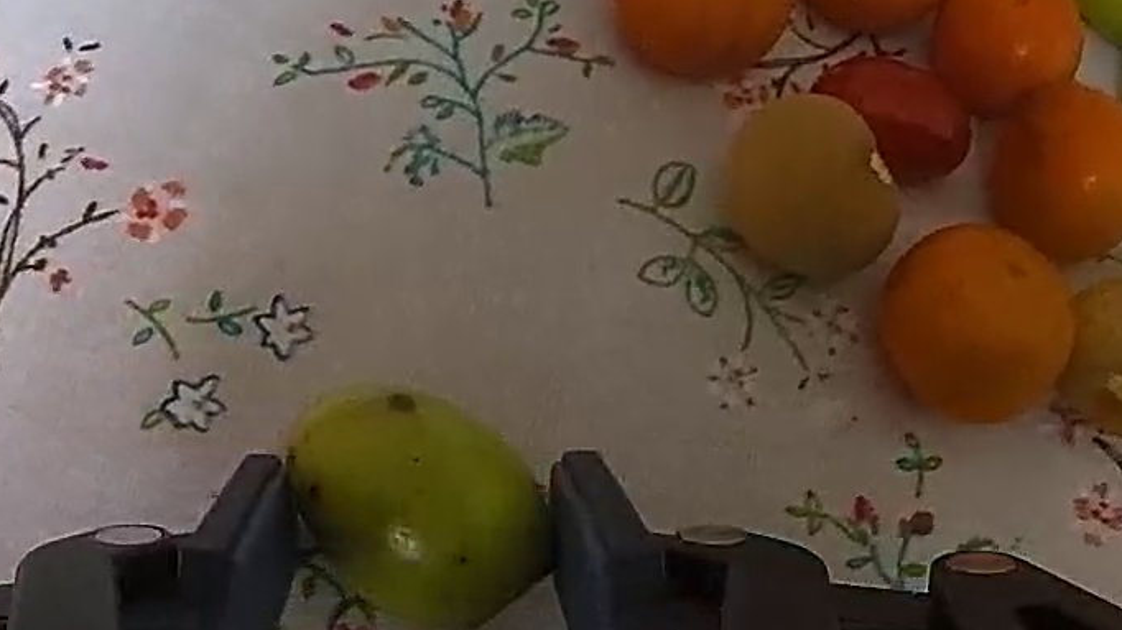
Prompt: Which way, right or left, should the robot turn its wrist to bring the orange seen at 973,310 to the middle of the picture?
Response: right

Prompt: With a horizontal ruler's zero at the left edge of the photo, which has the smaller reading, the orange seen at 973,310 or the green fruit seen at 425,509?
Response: the green fruit

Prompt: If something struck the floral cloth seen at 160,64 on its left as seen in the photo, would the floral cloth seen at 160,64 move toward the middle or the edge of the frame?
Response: the middle

